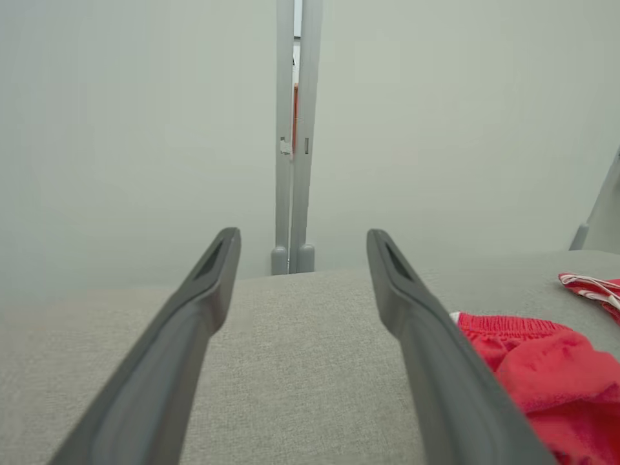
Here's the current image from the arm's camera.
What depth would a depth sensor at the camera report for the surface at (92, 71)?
about 510 mm
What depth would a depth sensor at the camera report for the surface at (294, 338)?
about 332 mm
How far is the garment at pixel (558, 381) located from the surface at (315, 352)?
about 193 mm
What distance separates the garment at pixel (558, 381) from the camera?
about 186 mm
